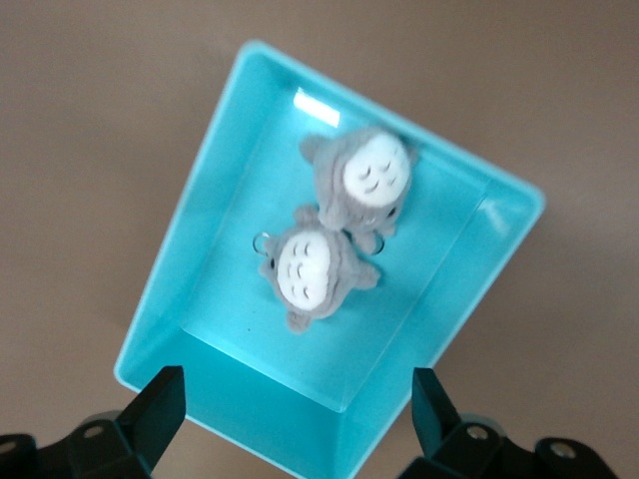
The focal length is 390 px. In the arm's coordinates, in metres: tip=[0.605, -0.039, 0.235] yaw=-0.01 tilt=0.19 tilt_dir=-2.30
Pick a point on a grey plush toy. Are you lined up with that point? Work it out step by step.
Grey plush toy: pixel (312, 268)
Spot straight below the gripper: (336, 266)
Offset right in the picture ≈ -0.021 m
Offset up in the picture ≈ 0.000 m
Picture right, in the arm's axes = (cos(yaw), sin(yaw)) = (cos(-0.01), sin(-0.01)) = (1.000, -0.010)
Picture up, in the arm's axes = (-sin(yaw), cos(yaw)) = (0.010, 1.000)
Move = offset right · picture right + offset up · picture up = -0.021 · (1.000, -0.010) + 0.000 · (0.010, 1.000) = (-0.021, 0.000) m
New position = tip + move = (0.605, -0.039) + (-0.021, 0.000) = (0.584, -0.039) m
Length of the move = √((-0.021)² + 0.000²) = 0.021 m
Lined up (within 0.02 m)? 0.021 ≥ 0.02, so no
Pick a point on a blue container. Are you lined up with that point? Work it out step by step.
Blue container: pixel (312, 399)
Spot straight below the gripper: (336, 266)
Offset right in the picture ≈ -0.035 m
Offset up in the picture ≈ -0.180 m
Picture right, in the arm's axes = (cos(yaw), sin(yaw)) = (cos(-0.01), sin(-0.01)) = (1.000, -0.010)
Picture up, in the arm's axes = (-sin(yaw), cos(yaw)) = (0.010, 1.000)
Move = offset right · picture right + offset up · picture up = -0.035 · (1.000, -0.010) + (-0.180) · (0.010, 1.000) = (-0.037, -0.180) m
New position = tip + move = (0.605, -0.039) + (-0.037, -0.180) = (0.568, -0.219) m
Length of the move = √((-0.037)² + (-0.180)²) = 0.184 m
Lined up (within 0.02 m)? 0.184 ≥ 0.02, so no
